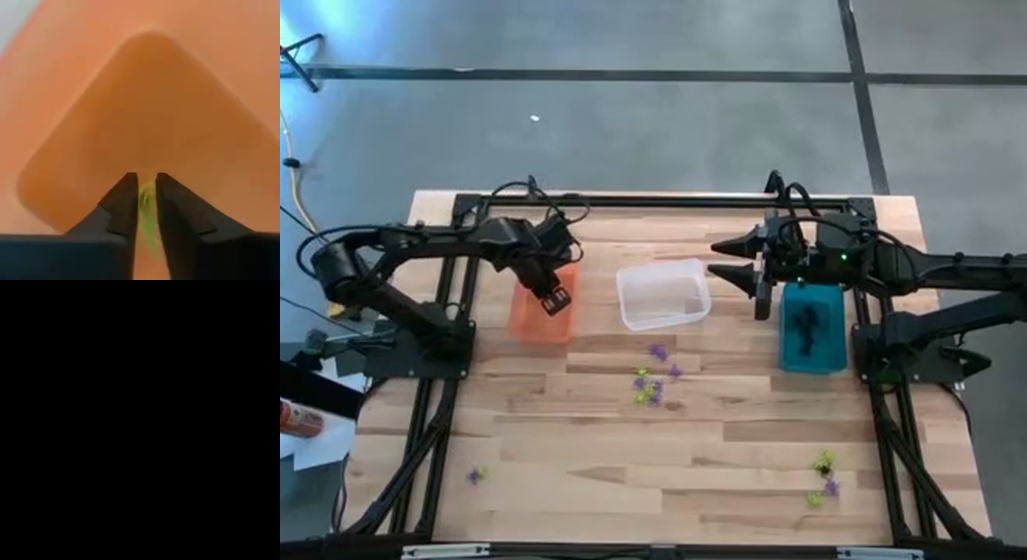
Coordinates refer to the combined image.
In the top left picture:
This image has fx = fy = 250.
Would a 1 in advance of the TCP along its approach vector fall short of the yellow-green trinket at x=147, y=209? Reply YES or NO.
NO

